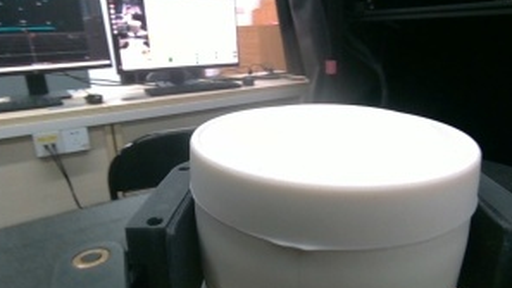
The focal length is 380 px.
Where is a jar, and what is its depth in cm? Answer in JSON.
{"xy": [333, 228], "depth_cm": 5.7}
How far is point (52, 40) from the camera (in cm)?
152.7
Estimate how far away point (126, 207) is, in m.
0.304
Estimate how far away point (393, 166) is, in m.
0.063
